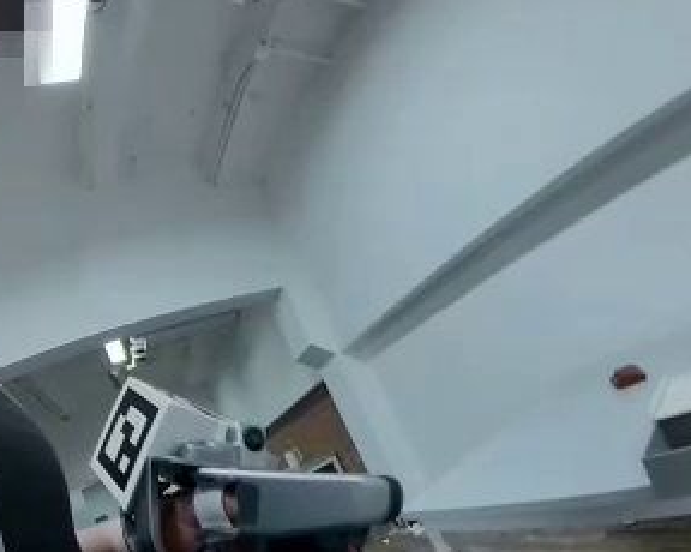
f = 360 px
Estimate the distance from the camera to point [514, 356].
The scene depth at point [514, 356] is 1.57 meters.
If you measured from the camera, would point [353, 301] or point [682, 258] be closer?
Weighing point [353, 301] against point [682, 258] for camera distance, the nearer is point [682, 258].
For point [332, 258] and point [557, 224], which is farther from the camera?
Of point [332, 258] and point [557, 224], the one with the larger depth is point [332, 258].
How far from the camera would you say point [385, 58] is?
The depth of point [385, 58] is 1.89 meters.
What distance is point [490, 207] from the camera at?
Point [490, 207] is at a depth of 1.46 meters.
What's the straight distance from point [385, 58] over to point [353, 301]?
The straight-line distance between point [385, 58] and point [353, 301] is 1.38 meters.
